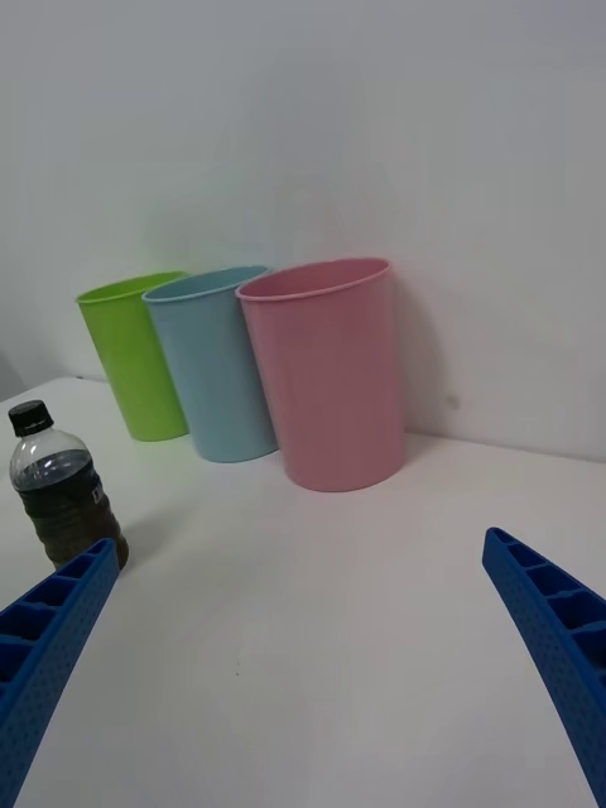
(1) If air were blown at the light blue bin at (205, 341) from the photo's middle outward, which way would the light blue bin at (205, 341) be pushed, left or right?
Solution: Left
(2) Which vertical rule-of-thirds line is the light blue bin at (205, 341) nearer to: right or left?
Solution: Left
